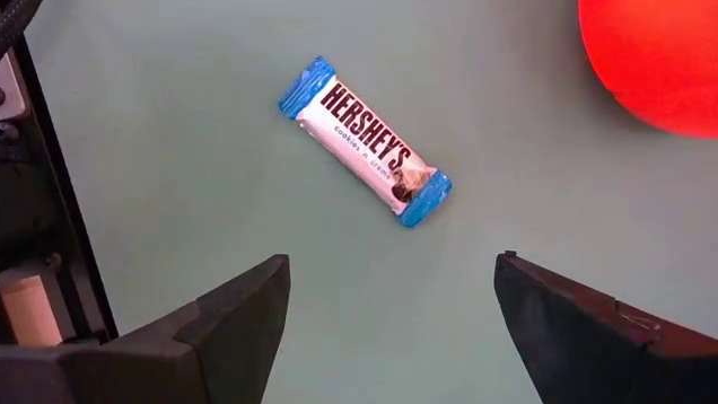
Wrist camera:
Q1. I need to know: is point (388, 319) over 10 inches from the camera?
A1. no

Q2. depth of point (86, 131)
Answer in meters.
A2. Point (86, 131) sits about 0.177 meters away.

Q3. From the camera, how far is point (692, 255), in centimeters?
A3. Roughly 22.9 centimeters.

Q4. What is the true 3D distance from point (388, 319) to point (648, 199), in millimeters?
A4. Just about 175 millimeters.

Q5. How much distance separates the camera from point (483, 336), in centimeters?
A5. Roughly 21.8 centimeters.

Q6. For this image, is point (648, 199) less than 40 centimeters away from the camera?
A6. yes

